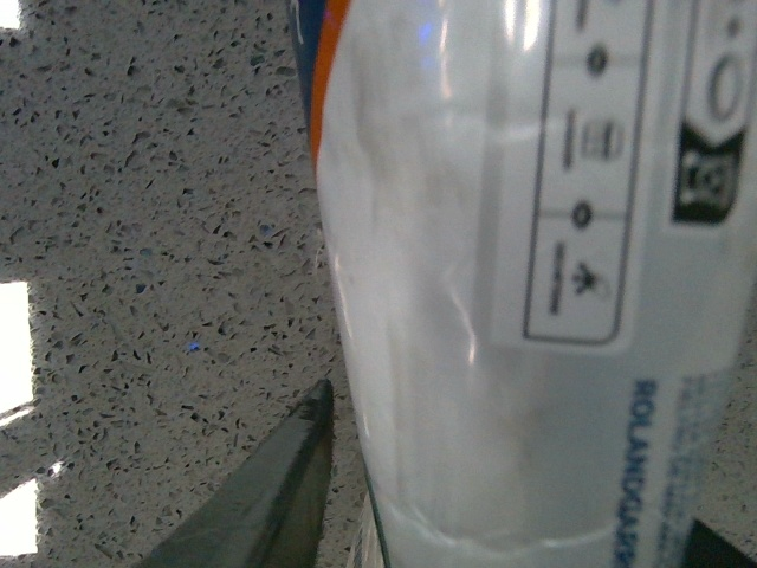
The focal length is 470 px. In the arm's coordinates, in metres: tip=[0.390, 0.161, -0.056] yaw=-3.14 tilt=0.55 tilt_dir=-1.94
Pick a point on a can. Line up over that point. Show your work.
Can: at (497, 296)
Spot straight below the gripper: (382, 368)
Error right in the image ≈ -0.005 m, after correcting for the viewing angle (in raw pixels, the point is right of the landing spot)
Error up in the image ≈ 0.022 m
Image right, in the arm's axes = (cos(yaw), sin(yaw)) = (cos(-3.14), sin(-3.14)) = (-1.000, -0.002)
Image up, in the arm's axes = (-sin(yaw), cos(yaw)) = (0.002, -1.000)
Move = error right × image right + error up × image up = -0.005 × (-1.000, -0.002) + 0.022 × (0.002, -1.000) = (0.005, -0.022) m
Goal = tip + move = (0.390, 0.161) + (0.005, -0.022) = (0.395, 0.139) m
Distance to move = √(0.005² + (-0.022)²) = 0.023 m
Lined up before the move (within 0.02 m)? 0.023 ≥ 0.02, so no
